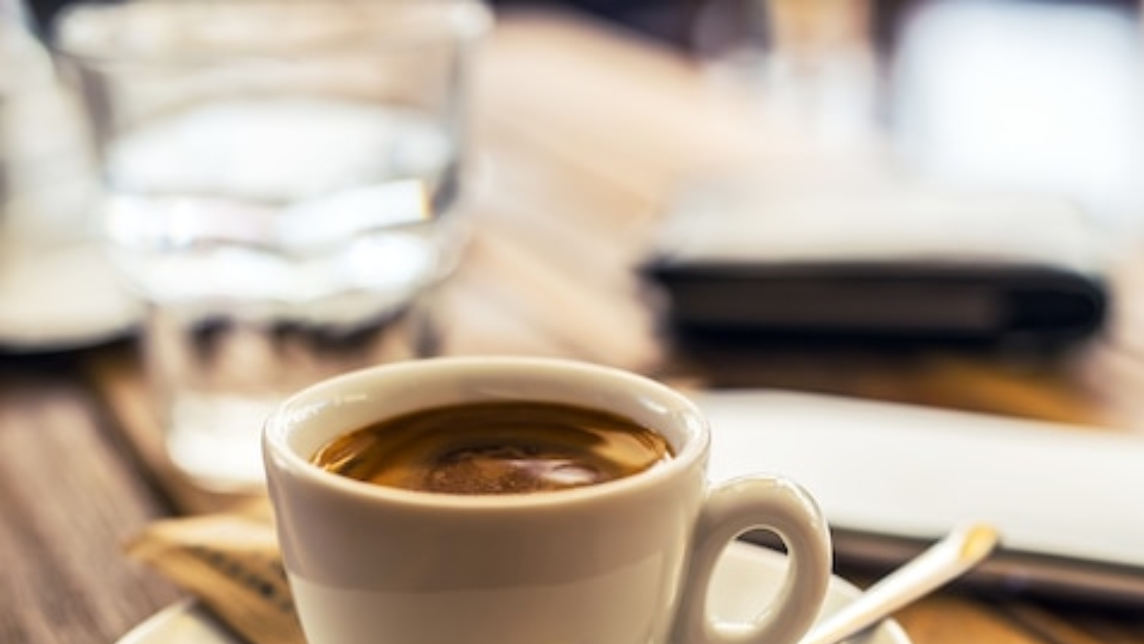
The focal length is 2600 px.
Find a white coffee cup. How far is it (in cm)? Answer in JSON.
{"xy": [518, 578], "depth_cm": 37.0}
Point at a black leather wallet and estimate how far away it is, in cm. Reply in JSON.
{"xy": [877, 266], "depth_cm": 61.5}
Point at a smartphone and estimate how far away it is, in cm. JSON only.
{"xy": [1047, 496], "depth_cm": 49.6}
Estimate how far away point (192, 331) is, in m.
0.567
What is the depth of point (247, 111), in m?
0.567
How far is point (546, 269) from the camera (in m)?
0.697
